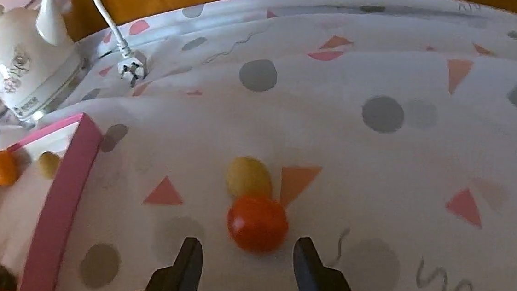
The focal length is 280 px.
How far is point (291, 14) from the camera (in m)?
0.296
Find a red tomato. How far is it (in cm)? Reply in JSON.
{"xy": [257, 223], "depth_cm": 12.8}
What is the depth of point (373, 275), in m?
0.119
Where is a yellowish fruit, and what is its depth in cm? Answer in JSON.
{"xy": [248, 176], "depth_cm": 14.9}
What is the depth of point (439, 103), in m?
0.167
